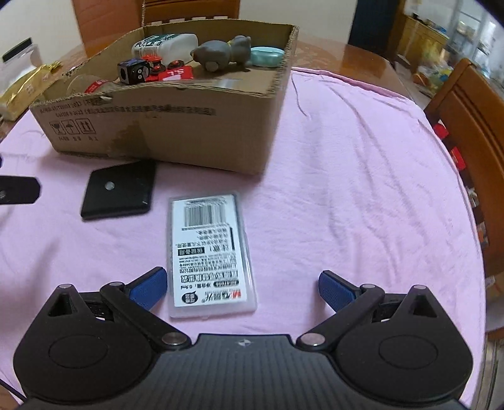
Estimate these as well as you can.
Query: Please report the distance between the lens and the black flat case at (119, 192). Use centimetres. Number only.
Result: 17.0
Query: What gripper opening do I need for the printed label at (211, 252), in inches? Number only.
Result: 1.8
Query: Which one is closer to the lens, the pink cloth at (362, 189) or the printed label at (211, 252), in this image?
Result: printed label
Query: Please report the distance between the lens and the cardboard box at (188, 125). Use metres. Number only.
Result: 0.149
